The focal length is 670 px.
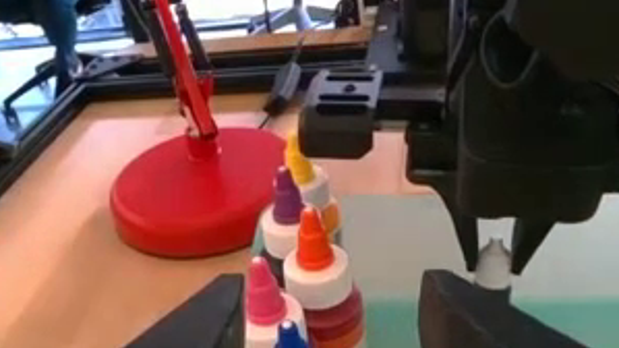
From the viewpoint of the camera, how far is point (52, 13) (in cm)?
225.8

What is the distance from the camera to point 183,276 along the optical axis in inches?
17.23

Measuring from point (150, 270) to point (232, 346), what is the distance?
37.8 centimetres

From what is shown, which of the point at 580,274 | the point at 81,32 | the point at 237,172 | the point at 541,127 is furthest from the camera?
the point at 81,32

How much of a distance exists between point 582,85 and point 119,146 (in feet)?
1.529

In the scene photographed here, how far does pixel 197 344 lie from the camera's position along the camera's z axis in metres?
0.078

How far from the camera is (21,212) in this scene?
528 mm

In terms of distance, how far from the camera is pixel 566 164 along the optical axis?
0.232 m

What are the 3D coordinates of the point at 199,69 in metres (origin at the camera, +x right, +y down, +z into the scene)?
(-0.081, -0.076, 0.488)

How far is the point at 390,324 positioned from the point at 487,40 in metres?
0.189

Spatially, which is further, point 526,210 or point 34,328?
point 34,328

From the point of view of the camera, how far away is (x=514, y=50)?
0.250 metres

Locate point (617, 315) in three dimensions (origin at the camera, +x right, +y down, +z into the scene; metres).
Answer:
(0.165, 0.076, 0.369)

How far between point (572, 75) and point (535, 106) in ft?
0.141

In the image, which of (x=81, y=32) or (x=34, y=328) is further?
(x=81, y=32)

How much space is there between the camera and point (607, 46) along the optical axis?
0.186 metres

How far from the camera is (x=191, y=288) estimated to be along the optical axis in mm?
424

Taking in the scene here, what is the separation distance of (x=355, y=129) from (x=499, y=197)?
2.89 inches

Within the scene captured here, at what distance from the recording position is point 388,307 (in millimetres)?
393

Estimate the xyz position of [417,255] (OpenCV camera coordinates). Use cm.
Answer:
(6.7, 5.2, 43.1)

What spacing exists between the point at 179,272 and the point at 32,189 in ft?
0.658

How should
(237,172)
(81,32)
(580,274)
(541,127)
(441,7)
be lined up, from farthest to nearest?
(81,32), (441,7), (237,172), (580,274), (541,127)

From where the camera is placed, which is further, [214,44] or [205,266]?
[214,44]
